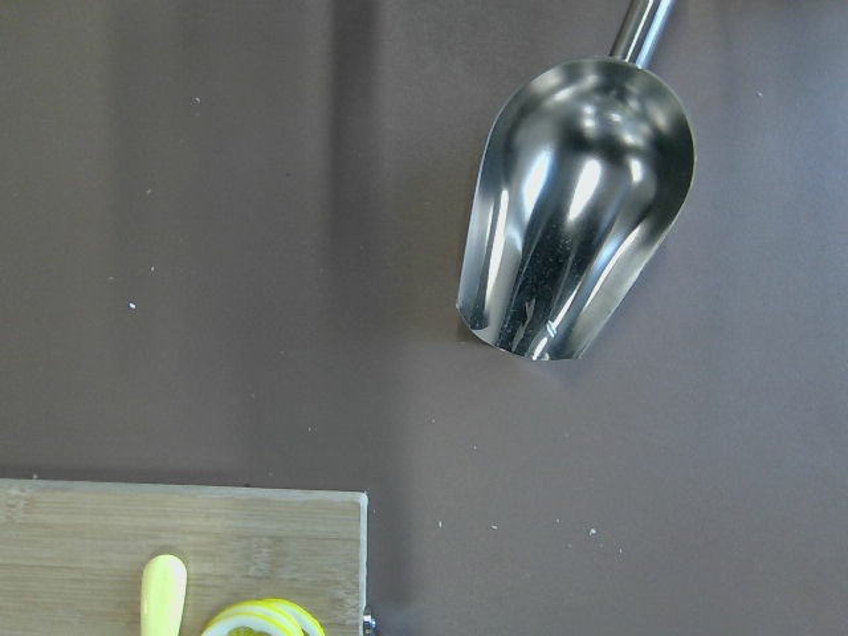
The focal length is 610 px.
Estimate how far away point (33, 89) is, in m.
0.344
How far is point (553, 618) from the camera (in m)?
0.327
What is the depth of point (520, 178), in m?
0.300
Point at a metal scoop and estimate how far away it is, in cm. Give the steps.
Location: (587, 168)
Endpoints: (487, 146), (682, 202)
Apparent span = sqrt((682 - 487)^2 + (202 - 146)^2) = 203 px
True span: about 9.5 cm
Depth = focal length * true span / apparent span = 610 * 9.5 / 203 = 28.5 cm
